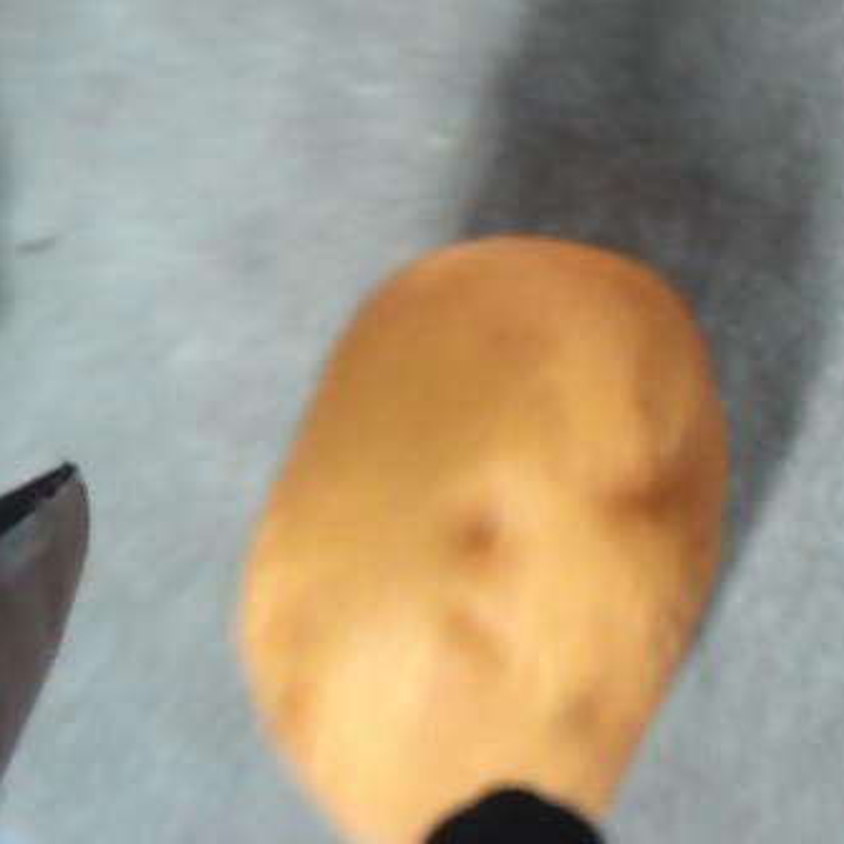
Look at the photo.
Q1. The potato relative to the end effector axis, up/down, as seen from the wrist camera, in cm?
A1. On the wrist cam picture, the potato is away from where the fingers aim, vertically, by 0.7 cm down.

